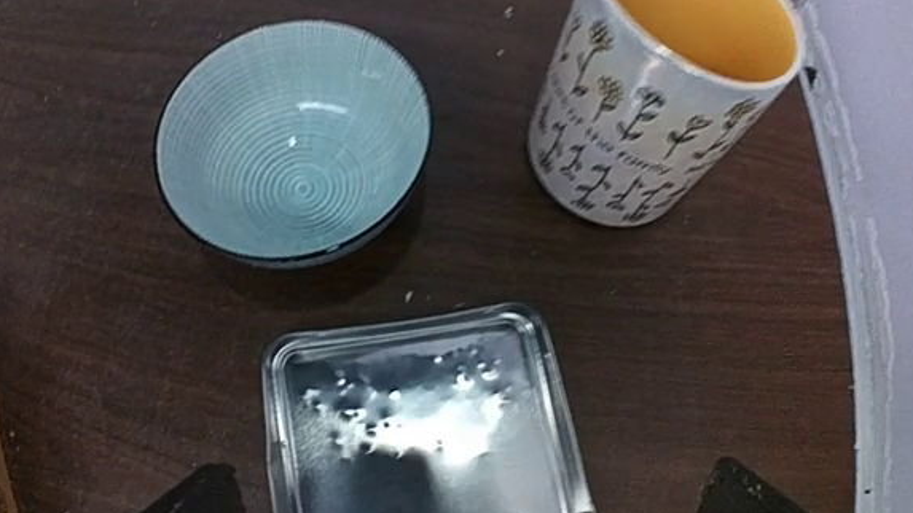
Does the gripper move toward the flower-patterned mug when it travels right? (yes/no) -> Yes
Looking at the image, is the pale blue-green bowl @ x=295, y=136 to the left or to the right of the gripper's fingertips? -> Left
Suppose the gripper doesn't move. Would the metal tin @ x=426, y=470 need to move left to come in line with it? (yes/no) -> No
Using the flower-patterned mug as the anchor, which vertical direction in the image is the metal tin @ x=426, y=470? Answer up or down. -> Down
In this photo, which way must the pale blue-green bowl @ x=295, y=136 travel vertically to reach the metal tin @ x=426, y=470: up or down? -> Down
